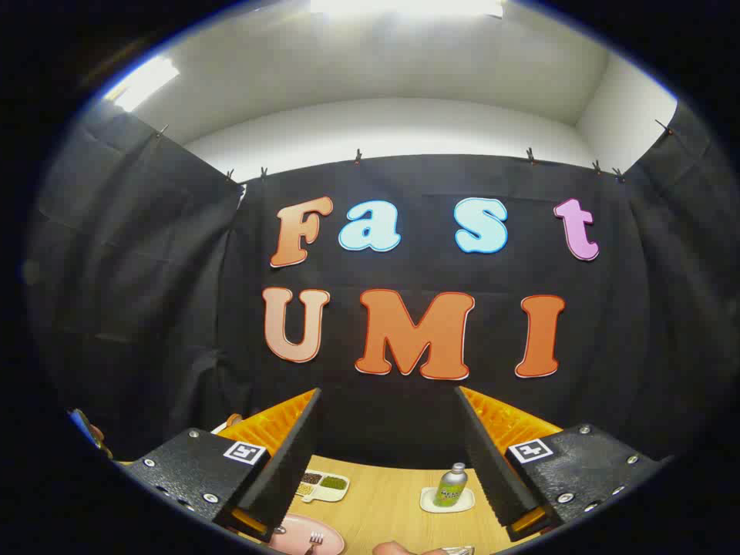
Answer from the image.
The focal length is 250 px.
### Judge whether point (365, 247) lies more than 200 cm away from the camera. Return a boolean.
false

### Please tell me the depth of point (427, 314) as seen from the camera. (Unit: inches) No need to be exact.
about 31 in

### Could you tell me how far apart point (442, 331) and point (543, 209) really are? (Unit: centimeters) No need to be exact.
about 66 cm

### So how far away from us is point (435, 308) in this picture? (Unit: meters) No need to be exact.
about 0.78 m

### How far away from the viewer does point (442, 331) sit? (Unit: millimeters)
about 751 mm

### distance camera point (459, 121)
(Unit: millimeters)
about 1162 mm

